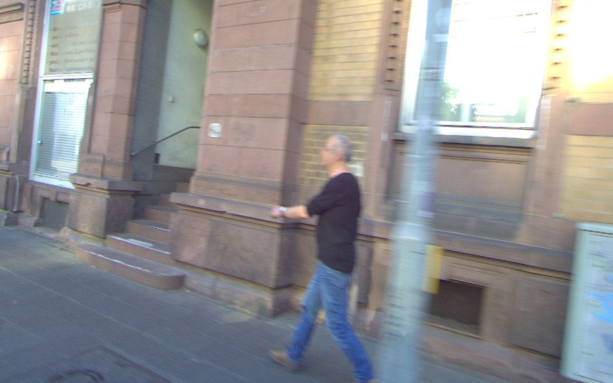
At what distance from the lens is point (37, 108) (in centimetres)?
732

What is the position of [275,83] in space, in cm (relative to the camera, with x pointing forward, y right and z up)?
(434, -30, 104)

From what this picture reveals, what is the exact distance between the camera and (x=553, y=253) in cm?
316

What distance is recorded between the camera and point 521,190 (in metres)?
3.47

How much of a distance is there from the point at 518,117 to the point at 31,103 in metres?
7.33

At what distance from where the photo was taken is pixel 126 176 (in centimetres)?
587

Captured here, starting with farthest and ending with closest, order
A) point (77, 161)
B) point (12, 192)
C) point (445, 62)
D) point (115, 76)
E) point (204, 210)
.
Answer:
point (12, 192), point (77, 161), point (115, 76), point (204, 210), point (445, 62)

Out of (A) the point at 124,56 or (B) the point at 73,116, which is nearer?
(A) the point at 124,56

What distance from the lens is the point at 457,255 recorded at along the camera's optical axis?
347cm

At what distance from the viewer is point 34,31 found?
721 centimetres

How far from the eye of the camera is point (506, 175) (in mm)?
3535

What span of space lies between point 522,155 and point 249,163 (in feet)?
8.35

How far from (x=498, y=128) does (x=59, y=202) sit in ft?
21.0

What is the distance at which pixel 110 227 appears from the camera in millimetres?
5717

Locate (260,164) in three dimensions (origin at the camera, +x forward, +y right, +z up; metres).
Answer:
(4.41, -0.46, 0.26)

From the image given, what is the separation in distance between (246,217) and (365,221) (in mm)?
1691

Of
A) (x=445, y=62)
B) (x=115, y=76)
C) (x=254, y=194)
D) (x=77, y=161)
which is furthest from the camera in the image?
(x=77, y=161)

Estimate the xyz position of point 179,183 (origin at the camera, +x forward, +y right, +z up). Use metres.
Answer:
(6.75, -1.95, 0.12)

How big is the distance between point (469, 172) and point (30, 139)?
702 centimetres

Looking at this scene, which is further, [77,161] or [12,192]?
[12,192]

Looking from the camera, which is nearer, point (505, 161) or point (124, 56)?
point (505, 161)

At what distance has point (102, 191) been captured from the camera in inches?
228

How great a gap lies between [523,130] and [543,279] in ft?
3.89
